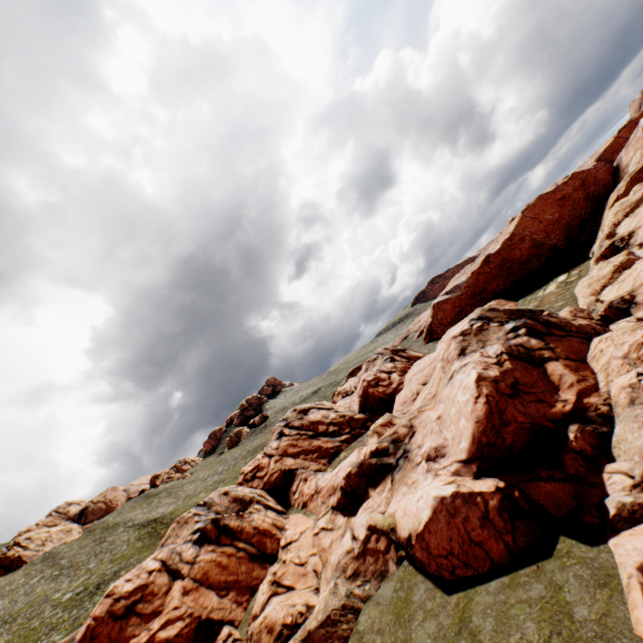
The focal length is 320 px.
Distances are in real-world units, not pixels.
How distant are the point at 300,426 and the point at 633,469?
31.9m

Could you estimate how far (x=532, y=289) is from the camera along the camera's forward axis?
44.7 metres

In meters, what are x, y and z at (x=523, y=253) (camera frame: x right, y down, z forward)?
(31.76, -10.64, 50.44)

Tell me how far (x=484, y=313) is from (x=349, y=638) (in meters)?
21.6

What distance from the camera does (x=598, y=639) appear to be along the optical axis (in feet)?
29.5

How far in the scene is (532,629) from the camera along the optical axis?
400 inches

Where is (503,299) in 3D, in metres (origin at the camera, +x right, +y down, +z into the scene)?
(28.27, -3.35, 49.84)

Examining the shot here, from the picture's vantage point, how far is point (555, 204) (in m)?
51.4

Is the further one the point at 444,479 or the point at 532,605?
the point at 444,479

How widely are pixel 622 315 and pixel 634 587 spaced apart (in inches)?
737

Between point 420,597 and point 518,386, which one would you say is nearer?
point 420,597

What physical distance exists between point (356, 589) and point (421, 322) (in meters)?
61.9

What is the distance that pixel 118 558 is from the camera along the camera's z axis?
1767 inches

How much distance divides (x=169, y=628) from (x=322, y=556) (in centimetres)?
952

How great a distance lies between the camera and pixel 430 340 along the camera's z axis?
57625mm

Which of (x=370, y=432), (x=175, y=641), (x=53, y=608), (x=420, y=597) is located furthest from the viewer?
(x=53, y=608)

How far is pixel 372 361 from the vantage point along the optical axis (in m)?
47.6

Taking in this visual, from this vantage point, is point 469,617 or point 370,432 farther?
point 370,432

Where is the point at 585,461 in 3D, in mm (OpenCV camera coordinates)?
(11170, 5936, 13617)

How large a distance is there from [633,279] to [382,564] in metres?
25.9

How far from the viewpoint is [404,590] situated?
1455cm

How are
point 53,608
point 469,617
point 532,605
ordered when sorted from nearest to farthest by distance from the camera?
point 532,605
point 469,617
point 53,608

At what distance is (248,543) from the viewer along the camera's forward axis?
2444cm
